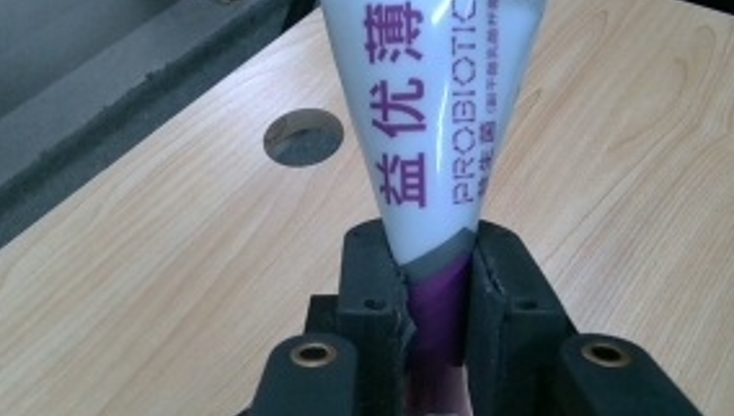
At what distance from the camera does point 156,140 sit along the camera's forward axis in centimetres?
35.0

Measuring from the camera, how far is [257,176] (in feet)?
1.062

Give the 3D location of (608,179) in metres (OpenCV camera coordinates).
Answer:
(0.130, -0.015, 0.301)

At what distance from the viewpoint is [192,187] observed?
0.323 m

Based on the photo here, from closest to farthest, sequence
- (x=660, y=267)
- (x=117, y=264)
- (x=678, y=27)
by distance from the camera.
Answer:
(x=660, y=267) → (x=117, y=264) → (x=678, y=27)

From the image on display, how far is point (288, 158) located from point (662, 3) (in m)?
0.282

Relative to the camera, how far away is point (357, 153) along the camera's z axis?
12.95 inches

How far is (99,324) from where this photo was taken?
0.273 m

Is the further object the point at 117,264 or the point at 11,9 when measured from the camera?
the point at 11,9

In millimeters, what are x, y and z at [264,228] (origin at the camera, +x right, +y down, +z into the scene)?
(-55, 11, 300)

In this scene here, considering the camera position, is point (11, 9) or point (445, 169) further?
point (11, 9)

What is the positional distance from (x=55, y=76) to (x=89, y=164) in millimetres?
327

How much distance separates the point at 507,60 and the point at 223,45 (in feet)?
4.753

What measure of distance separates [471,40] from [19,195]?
129.1 centimetres

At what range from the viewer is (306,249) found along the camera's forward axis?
29.0 cm

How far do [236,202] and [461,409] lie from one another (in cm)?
23.7

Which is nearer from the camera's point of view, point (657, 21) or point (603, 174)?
point (603, 174)

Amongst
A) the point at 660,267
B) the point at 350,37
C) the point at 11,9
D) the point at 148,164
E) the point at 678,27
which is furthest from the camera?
the point at 11,9

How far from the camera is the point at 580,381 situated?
0.065 m

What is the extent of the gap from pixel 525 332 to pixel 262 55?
1.162ft

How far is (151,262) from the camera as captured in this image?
293mm

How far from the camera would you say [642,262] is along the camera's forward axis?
10.57 inches

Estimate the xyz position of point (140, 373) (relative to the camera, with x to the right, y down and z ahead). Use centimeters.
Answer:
(-10.4, 7.7, 25.5)
